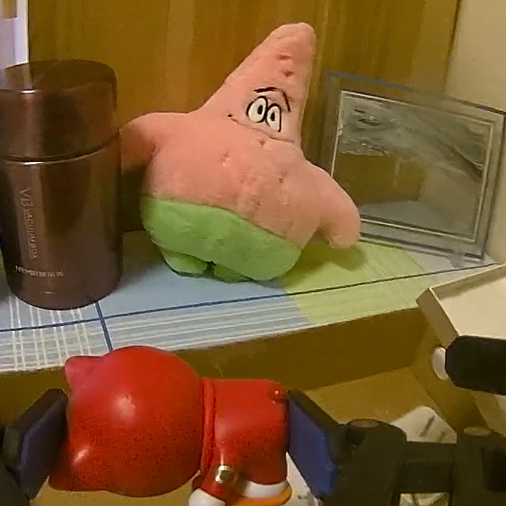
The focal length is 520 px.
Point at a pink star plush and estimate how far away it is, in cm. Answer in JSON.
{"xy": [246, 174], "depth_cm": 40.8}
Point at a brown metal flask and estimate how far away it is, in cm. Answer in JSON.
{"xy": [55, 194], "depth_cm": 38.8}
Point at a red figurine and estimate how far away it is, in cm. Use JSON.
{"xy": [149, 430], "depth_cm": 12.7}
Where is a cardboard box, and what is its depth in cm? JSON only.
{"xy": [364, 333], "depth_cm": 35.3}
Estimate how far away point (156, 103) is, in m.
0.475
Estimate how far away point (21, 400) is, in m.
0.298
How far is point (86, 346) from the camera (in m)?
0.403
